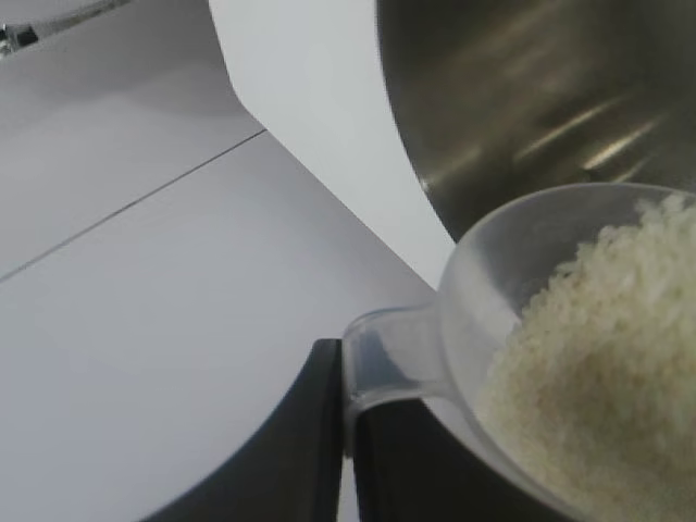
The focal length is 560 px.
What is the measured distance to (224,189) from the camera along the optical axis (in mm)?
740

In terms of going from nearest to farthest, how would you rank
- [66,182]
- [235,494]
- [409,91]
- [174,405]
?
1. [235,494]
2. [409,91]
3. [174,405]
4. [66,182]

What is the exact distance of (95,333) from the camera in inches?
24.82

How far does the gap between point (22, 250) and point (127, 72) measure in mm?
356

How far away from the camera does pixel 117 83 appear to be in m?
0.905

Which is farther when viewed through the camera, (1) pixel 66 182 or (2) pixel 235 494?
(1) pixel 66 182

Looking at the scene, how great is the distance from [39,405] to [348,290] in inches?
13.46

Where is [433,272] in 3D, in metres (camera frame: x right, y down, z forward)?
(0.067, 0.022, 0.480)

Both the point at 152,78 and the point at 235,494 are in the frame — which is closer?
the point at 235,494

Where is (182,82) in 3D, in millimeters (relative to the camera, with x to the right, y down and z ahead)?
(-271, -258, 885)

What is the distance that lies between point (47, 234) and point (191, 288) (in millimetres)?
230

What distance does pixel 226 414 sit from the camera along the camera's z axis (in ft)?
1.828

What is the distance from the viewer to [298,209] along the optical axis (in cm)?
70.4

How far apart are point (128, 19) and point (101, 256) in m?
0.530

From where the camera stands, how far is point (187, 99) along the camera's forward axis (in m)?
0.859

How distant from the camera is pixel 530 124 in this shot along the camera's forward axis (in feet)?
0.733

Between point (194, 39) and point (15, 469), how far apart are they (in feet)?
2.270

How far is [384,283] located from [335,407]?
530 millimetres

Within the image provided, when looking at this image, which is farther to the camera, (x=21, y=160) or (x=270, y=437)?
(x=21, y=160)

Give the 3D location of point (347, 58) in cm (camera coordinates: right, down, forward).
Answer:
(-0.5, -13.4, 40.1)

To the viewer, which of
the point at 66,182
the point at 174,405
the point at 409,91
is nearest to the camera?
the point at 409,91

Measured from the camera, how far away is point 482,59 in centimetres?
20.7

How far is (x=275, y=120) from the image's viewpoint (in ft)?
1.874
